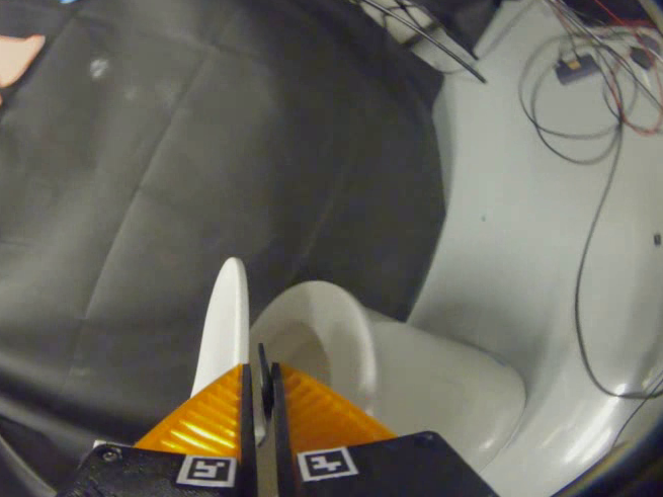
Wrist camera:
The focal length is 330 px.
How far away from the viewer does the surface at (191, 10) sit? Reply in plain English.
Roughly 0.418m.
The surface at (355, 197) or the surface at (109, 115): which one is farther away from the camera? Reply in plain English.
It would be the surface at (355, 197).
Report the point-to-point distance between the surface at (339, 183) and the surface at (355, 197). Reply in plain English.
About 0.045m apart.
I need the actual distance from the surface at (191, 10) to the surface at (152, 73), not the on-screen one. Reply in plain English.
About 0.180m, straight-line.
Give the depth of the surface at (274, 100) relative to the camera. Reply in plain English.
0.527m, roughly.
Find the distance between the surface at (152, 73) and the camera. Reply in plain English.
It's roughly 0.435m from the lens.
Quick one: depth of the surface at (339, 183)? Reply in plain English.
I'd estimate 0.606m.
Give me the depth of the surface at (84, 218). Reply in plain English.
0.457m, roughly.
